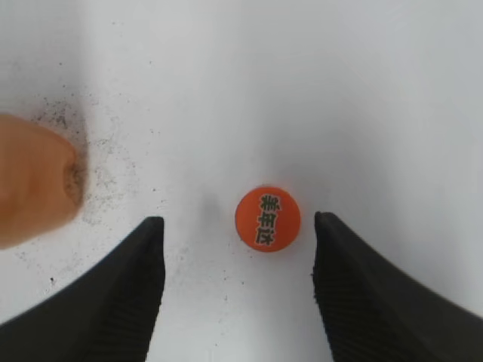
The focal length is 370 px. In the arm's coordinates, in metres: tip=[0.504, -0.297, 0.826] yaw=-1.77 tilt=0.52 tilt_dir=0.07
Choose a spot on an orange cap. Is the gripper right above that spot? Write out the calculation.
Orange cap: at (267, 216)
Where the gripper would land: (250, 232)
Error right in the picture ≈ 0.007 m
Error up in the picture ≈ 0.006 m
Picture right, in the arm's axes = (cos(yaw), sin(yaw)) = (cos(-1.77), sin(-1.77)) = (-0.198, -0.980)
Picture up, in the arm's axes = (-sin(yaw), cos(yaw)) = (0.980, -0.198)
Move = error right · picture right + error up · picture up = 0.007 · (-0.198, -0.980) + 0.006 · (0.980, -0.198) = (0.004, -0.008) m
Target = tip + move = (0.504, -0.297) + (0.004, -0.008) = (0.508, -0.305) m
Length of the move = √(0.004² + (-0.008)²) = 0.009 m
Lined up (within 0.02 m)? 0.009 < 0.02, so yes
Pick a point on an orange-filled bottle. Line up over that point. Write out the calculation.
Orange-filled bottle: at (41, 196)
Where the gripper would land: (250, 232)
Error right in the picture ≈ -0.083 m
Error up in the picture ≈ 0.016 m
Picture right, in the arm's axes = (cos(yaw), sin(yaw)) = (cos(-1.77), sin(-1.77)) = (-0.198, -0.980)
Picture up, in the arm's axes = (-sin(yaw), cos(yaw)) = (0.980, -0.198)
Move = error right · picture right + error up · picture up = -0.083 · (-0.198, -0.980) + 0.016 · (0.980, -0.198) = (0.032, 0.078) m
Target = tip + move = (0.504, -0.297) + (0.032, 0.078) = (0.536, -0.219) m
Length of the move = √(0.032² + 0.078²) = 0.084 m
Lined up to begin with (within 0.02 m)? 0.084 ≥ 0.02, so no
